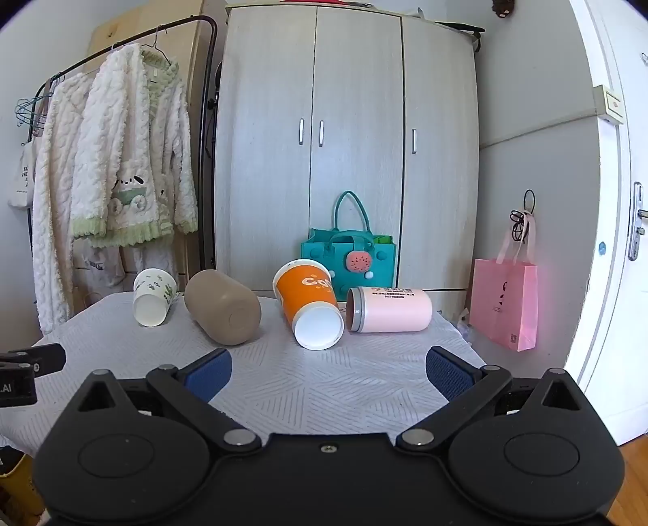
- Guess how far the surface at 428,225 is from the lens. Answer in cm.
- 114.4 cm
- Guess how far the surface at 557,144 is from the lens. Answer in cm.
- 62.9 cm
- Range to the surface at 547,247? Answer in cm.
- 72.6 cm
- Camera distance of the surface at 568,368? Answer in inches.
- 24.2 in
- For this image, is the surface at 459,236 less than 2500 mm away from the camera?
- yes
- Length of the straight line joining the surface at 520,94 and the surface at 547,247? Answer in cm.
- 57.0 cm
